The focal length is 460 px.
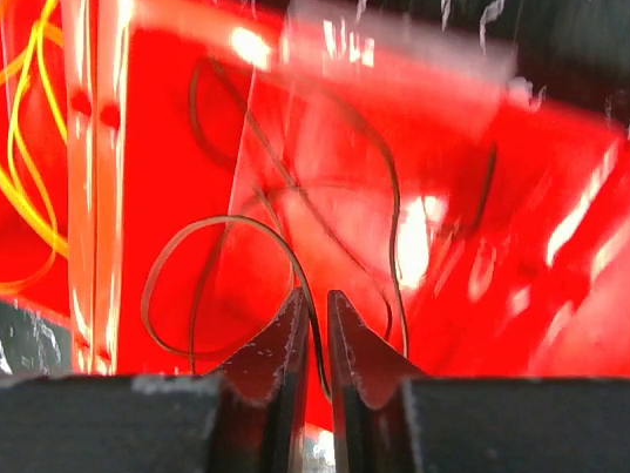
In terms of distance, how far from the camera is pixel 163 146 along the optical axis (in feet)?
0.461

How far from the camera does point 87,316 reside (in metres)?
0.158

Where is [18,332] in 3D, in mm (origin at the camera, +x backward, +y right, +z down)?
(-314, -203, 66)

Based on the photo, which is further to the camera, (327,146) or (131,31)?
(327,146)

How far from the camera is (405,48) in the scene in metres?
0.090

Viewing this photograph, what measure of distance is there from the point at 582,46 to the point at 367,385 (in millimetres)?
139

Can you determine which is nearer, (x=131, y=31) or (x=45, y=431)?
(x=45, y=431)

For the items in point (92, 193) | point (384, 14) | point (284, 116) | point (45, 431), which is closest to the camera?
point (45, 431)

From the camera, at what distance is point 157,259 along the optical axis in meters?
0.167

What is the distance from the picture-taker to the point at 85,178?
0.132 metres

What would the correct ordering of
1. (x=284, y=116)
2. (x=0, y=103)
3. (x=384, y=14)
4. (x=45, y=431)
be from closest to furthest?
(x=45, y=431), (x=384, y=14), (x=284, y=116), (x=0, y=103)

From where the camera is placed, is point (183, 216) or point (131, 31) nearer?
point (131, 31)

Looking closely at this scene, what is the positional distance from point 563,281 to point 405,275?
0.100m

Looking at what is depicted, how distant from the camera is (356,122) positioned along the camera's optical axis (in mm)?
180

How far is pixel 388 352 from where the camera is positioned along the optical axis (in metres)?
0.092

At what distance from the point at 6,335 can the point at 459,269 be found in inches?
12.11

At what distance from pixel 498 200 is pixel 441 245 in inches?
1.17

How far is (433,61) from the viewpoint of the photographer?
0.291ft

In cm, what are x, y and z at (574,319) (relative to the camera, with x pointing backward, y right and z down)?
(-18.8, 10.8, 3.5)

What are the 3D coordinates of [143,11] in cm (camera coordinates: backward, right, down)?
(-10.5, -3.9, -5.1)

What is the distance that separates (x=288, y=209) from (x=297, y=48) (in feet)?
0.372

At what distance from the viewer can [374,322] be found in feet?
0.715

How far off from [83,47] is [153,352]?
0.420 feet
